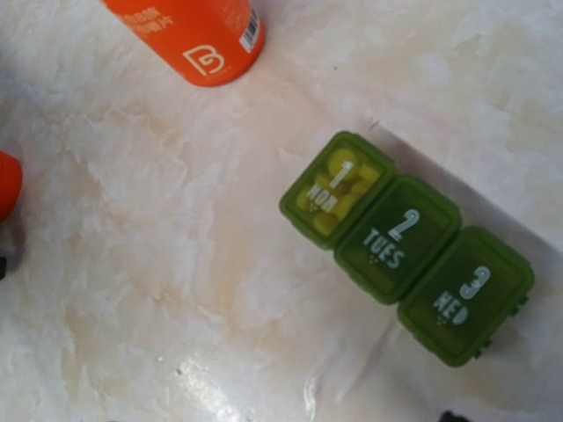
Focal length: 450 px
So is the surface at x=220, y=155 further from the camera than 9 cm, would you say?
Yes.
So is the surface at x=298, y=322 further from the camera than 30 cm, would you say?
No.
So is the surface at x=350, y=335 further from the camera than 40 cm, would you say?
No.
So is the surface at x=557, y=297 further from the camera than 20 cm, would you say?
No.
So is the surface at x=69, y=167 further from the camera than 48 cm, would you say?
No.
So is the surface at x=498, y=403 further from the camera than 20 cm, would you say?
No.
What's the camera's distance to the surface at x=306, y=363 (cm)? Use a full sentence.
The photo places the surface at x=306, y=363 at a depth of 17.1 cm.
